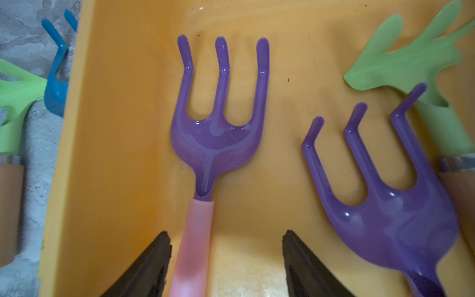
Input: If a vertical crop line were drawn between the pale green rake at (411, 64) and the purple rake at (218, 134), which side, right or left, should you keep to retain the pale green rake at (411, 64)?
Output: right
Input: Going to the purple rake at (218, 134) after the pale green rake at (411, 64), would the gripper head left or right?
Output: left
